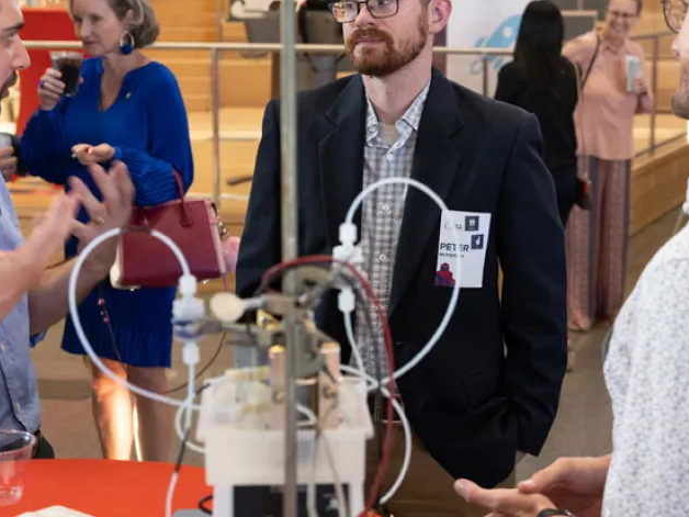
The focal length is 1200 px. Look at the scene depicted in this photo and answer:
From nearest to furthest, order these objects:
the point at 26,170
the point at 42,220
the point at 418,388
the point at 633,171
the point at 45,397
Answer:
the point at 42,220 < the point at 418,388 < the point at 26,170 < the point at 45,397 < the point at 633,171

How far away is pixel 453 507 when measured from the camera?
216cm

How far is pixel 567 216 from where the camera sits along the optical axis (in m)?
4.90

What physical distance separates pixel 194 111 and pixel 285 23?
30.3 feet

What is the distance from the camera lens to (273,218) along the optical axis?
84.8 inches

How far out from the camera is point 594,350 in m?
5.16

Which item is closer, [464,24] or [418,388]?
[418,388]

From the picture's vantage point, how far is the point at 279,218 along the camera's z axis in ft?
7.11

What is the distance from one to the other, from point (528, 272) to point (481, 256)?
0.10 metres

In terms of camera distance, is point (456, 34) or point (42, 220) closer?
point (42, 220)

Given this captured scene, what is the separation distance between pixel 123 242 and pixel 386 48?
1.06 metres

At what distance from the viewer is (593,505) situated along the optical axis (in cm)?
150

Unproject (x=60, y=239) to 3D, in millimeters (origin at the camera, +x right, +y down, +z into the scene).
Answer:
(-361, -24, 1547)

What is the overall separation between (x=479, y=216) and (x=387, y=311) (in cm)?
23

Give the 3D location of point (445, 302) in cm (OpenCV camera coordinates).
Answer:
(18, 8, 207)

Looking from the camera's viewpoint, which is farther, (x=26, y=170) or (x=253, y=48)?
(x=253, y=48)

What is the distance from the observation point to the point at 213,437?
1.11 m

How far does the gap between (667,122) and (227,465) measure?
8973 millimetres

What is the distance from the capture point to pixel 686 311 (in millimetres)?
1025

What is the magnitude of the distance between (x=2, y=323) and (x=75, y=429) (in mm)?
2318

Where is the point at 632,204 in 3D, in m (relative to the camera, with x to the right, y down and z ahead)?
(1.72, -0.32, 7.09)

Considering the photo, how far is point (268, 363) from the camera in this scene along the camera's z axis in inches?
45.7

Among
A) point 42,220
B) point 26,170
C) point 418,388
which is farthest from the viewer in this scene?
point 26,170
